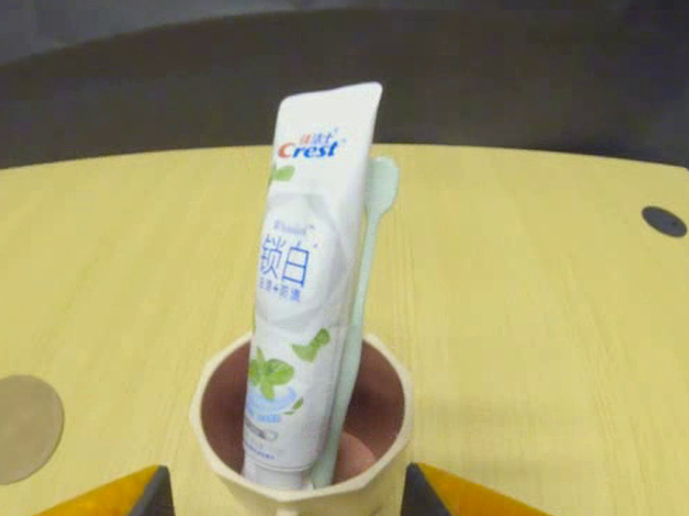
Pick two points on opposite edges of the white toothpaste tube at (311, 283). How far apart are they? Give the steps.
Actual size: about 2.6 cm
Edges: (257, 277), (351, 289)
Size in pixels = sqrt((351 - 257)^2 + (289 - 277)^2) = 95 px
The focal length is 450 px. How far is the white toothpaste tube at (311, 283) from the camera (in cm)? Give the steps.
Depth = focal length * actual size / size in pixels = 450 * 2.6 / 95 = 12.3 cm
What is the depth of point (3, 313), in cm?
32.1
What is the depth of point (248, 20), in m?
0.375
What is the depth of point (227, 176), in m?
0.440
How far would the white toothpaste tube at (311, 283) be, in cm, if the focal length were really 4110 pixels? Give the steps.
Depth = focal length * actual size / size in pixels = 4110 * 2.6 / 95 = 112.5 cm
